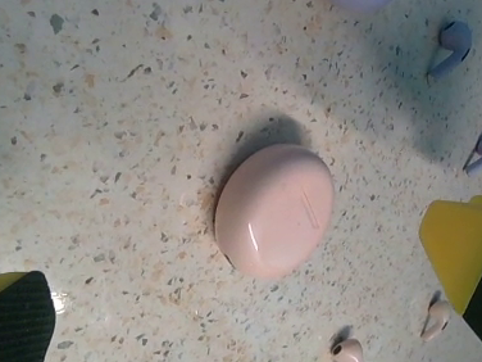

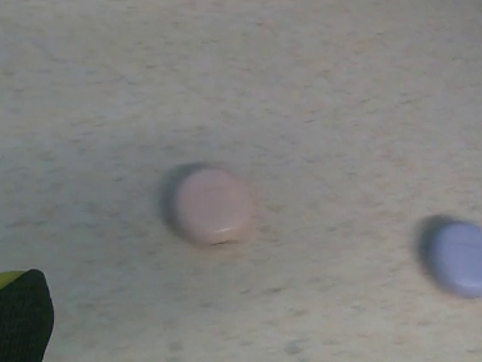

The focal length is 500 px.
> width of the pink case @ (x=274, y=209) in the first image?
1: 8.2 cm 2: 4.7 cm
2
